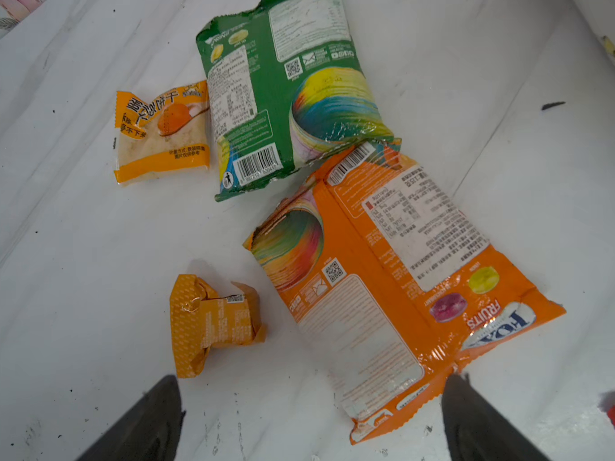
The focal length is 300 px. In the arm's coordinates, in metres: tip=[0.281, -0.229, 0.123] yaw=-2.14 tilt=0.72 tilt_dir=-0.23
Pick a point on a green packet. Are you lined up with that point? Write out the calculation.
Green packet: at (291, 98)
Spot straight below the gripper: (350, 348)
Error right in the image ≈ -0.037 m
Error up in the image ≈ 0.154 m
Image right, in the arm's axes = (cos(yaw), sin(yaw)) = (cos(-2.14), sin(-2.14)) = (-0.539, -0.842)
Image up, in the arm's axes = (-sin(yaw), cos(yaw)) = (0.842, -0.539)
Move = error right × image right + error up × image up = -0.037 × (-0.539, -0.842) + 0.154 × (0.842, -0.539) = (0.150, -0.052) m
Target = tip + move = (0.281, -0.229) + (0.150, -0.052) = (0.431, -0.281) m
Distance to move = √(0.150² + (-0.052)²) = 0.159 m
Lined up (within 0.02 m)? 0.159 ≥ 0.02, so no
